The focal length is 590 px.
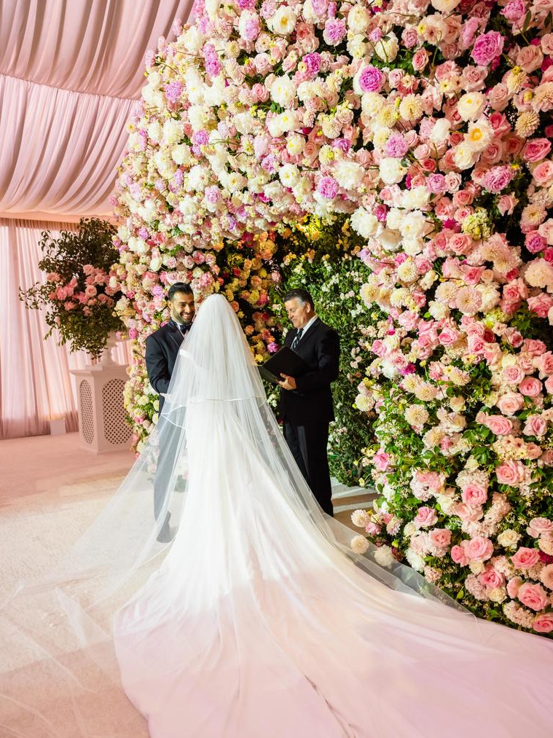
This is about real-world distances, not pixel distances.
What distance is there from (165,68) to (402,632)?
347cm

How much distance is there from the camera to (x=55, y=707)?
207cm

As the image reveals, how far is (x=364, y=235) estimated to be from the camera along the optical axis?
8.58 feet

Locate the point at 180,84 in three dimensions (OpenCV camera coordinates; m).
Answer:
(-0.58, -1.72, 3.58)

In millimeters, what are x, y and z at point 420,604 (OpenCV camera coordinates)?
(596, 977, 2465)

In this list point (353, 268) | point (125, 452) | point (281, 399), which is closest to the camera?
point (281, 399)

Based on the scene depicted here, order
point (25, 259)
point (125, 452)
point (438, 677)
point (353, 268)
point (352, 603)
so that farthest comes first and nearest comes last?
point (25, 259), point (125, 452), point (353, 268), point (352, 603), point (438, 677)

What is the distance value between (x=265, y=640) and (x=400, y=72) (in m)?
2.21

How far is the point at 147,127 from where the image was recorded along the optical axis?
4.00 metres

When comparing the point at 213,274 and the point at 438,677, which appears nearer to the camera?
the point at 438,677

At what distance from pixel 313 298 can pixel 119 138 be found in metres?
3.10

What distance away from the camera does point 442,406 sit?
8.27ft

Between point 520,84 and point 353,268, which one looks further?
point 353,268

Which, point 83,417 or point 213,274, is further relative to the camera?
point 83,417

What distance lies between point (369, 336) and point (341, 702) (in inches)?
122

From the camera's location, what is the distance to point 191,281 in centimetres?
449

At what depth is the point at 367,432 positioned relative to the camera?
484cm

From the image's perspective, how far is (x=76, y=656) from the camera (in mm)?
2373

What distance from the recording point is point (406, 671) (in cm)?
203

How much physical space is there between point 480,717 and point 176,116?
3502 millimetres

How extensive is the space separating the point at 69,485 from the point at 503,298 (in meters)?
4.53

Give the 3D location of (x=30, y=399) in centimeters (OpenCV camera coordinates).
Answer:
(-353, 44, 850)

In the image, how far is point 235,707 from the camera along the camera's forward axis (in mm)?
1878
